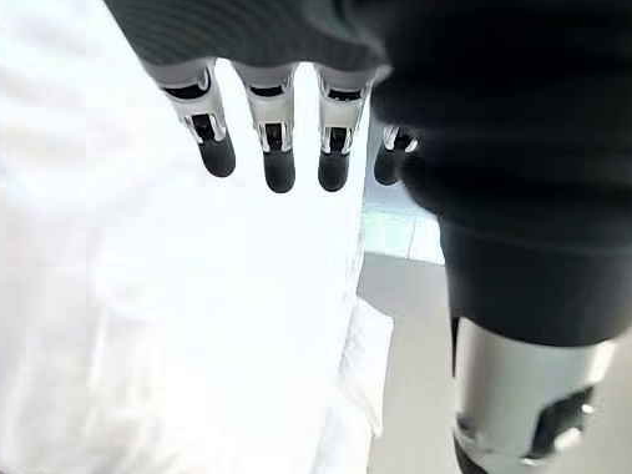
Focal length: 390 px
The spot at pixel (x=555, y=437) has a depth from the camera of nine centimetres.
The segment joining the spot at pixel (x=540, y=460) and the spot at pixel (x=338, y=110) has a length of twelve centimetres.
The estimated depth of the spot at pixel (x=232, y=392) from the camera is forty-nine centimetres.
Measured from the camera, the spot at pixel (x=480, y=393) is ten centimetres away.
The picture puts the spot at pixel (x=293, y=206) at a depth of sixty-one centimetres.
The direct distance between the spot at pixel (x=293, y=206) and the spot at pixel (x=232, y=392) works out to twenty-eight centimetres.
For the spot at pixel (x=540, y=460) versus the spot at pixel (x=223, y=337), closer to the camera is the spot at pixel (x=540, y=460).
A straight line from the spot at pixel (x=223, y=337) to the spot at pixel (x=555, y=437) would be forty centimetres long.
